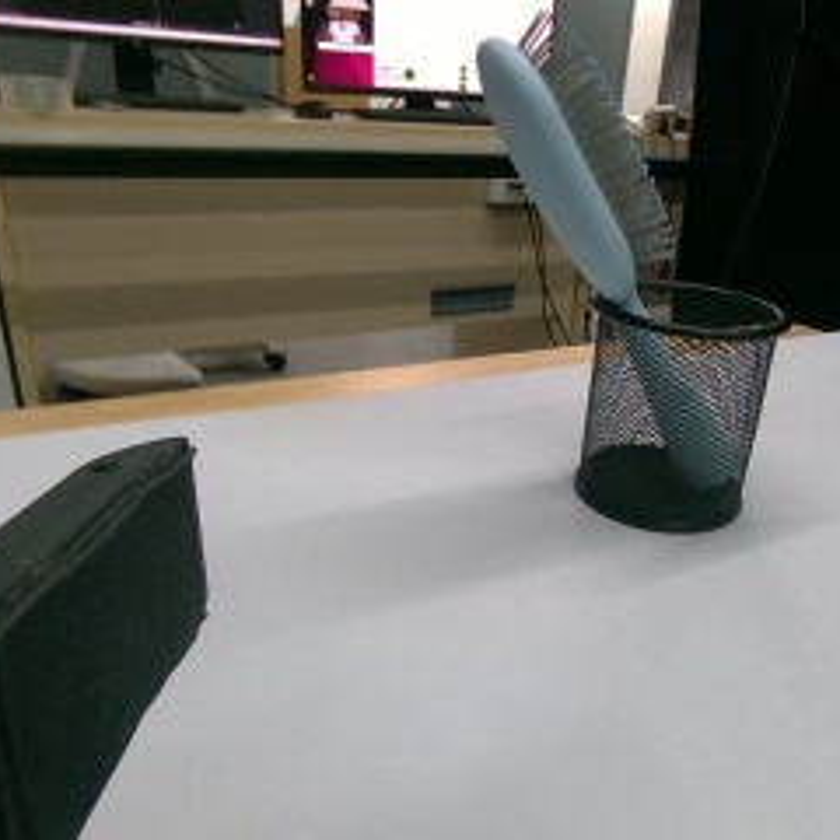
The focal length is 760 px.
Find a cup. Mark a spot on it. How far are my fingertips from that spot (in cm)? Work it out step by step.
Where the fingertips would meet: at (538, 470), depth ≈ 11.4 cm
Cup: at (680, 362), depth ≈ 31.6 cm
Forward = object depth - fingertip depth = 31.6 - 11.4 = 20.2 cm
Right of the fingertips ≈ 7.6 cm
Down from the fingertips ≈ -3.2 cm
Distance = sqrt(forward^2 + right^2 + down^2) = sqrt(20.2^2 + 7.6^2 + (-3.2)^2) = 21.8 cm
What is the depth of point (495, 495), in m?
0.37
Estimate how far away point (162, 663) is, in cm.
8.3
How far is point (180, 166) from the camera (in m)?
1.03
